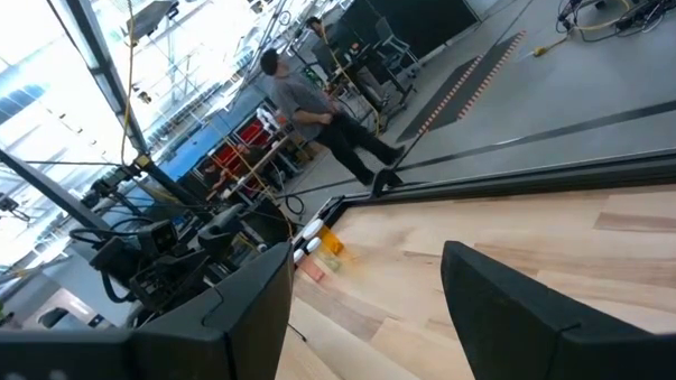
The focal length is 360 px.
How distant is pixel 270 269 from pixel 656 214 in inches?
12.49

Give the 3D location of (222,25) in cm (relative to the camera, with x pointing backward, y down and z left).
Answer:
(-445.0, -203.6, 142.9)

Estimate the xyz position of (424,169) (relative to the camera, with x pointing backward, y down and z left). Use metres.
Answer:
(-2.916, -0.161, -0.691)

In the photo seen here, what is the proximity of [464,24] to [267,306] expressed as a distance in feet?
17.463

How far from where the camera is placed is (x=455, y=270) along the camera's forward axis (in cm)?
9.3

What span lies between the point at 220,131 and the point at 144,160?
131.42 inches

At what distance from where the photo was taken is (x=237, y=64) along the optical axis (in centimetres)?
463.1

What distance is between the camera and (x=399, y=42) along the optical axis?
184.41 inches

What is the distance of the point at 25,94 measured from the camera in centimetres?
331.4

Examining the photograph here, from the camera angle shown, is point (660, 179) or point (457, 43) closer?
point (660, 179)

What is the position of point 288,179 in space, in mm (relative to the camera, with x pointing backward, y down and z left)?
(-5171, -143, 708)

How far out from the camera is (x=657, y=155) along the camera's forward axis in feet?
0.954

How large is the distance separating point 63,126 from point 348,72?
3208 millimetres

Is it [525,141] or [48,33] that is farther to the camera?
[48,33]

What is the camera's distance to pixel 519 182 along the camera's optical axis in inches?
15.69

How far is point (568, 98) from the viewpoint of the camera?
2.172m

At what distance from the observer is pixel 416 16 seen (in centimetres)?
462.8

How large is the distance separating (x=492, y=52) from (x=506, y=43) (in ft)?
0.512

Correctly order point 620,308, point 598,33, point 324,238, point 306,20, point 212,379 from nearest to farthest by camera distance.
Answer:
point 212,379
point 620,308
point 324,238
point 598,33
point 306,20

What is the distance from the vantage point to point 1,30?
2813mm

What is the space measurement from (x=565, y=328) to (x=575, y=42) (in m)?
3.330

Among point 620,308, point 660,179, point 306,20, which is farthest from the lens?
point 306,20

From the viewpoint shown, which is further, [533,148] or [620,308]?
[533,148]
